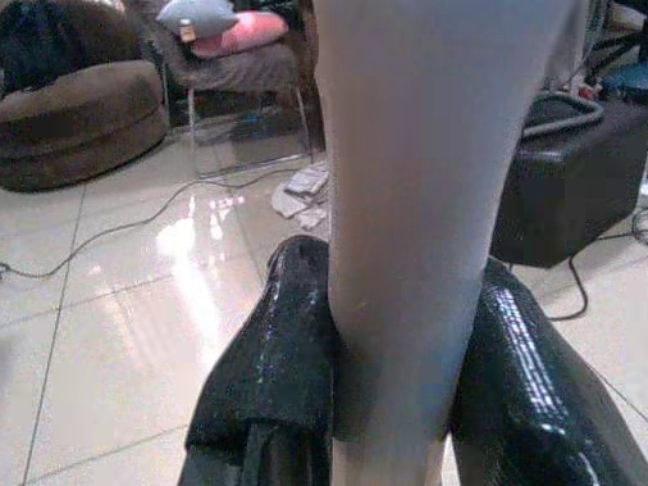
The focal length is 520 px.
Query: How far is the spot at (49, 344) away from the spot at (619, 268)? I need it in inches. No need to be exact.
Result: roughly 52 inches
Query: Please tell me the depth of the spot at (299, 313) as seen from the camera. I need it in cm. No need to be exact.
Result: roughly 7 centimeters
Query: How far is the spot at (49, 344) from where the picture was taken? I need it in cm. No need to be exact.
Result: roughly 124 centimeters
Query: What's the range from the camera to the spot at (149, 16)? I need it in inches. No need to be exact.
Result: roughly 61 inches
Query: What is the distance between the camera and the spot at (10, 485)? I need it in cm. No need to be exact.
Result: roughly 96 centimeters
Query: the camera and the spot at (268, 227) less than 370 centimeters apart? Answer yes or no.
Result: yes
